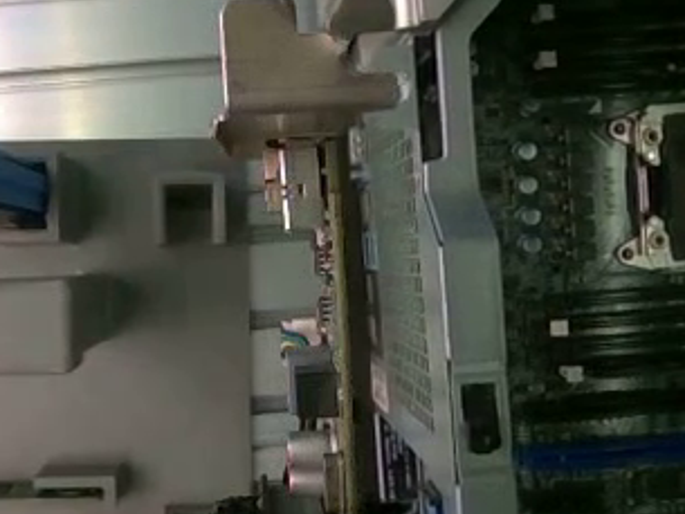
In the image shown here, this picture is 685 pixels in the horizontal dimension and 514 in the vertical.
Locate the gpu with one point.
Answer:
(342,333)

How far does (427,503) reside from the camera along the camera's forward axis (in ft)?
0.910

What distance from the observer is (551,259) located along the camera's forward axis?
40.5 centimetres

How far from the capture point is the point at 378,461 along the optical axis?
40.0 cm

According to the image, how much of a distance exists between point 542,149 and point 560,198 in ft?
0.077

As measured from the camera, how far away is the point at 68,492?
376 mm

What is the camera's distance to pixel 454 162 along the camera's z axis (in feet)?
0.868

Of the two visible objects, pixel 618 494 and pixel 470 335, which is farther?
pixel 618 494

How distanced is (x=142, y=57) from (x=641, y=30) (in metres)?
0.225

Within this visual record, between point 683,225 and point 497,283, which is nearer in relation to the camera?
point 497,283

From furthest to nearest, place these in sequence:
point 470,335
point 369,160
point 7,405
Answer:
point 7,405
point 369,160
point 470,335

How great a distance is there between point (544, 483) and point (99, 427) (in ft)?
0.669

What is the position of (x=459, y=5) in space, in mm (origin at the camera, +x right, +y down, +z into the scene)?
(34, -73, 263)

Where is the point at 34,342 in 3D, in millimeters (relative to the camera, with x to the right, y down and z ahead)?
(-93, 26, 259)

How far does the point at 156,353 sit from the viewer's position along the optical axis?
401 mm

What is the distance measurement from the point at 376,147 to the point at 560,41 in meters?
0.112

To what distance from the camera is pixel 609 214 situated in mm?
407

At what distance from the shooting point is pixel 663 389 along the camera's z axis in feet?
1.344
